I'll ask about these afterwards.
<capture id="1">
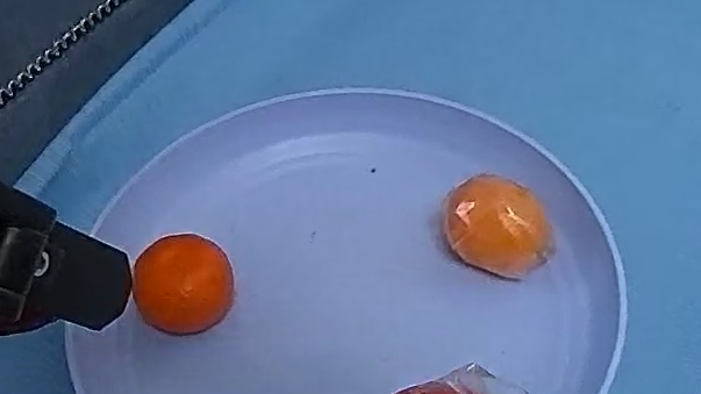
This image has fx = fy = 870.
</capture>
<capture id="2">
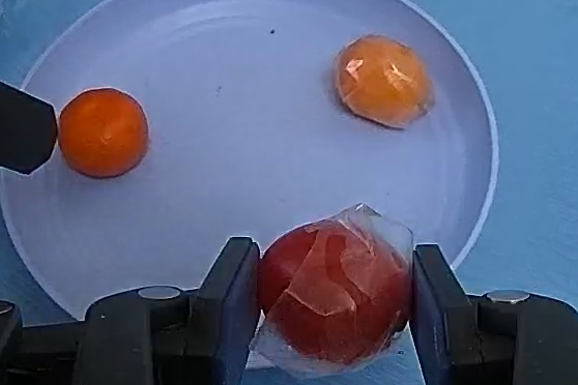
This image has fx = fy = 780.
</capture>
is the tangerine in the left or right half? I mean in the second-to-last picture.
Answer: left
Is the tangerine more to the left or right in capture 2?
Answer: left
